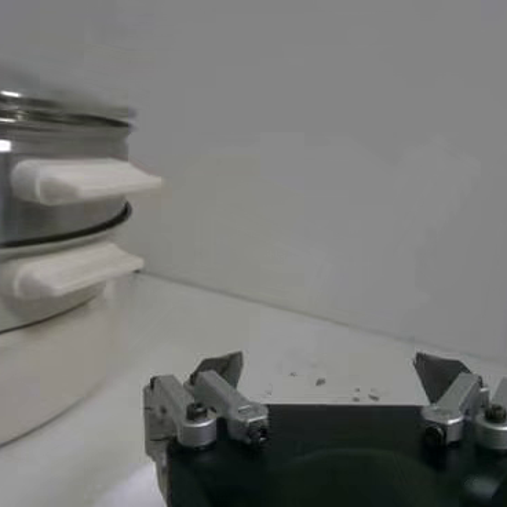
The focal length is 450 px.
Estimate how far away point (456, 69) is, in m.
0.499
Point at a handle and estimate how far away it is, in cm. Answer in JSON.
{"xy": [48, 182], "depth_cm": 25.2}
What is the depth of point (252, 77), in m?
0.561
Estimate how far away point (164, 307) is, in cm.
56.5
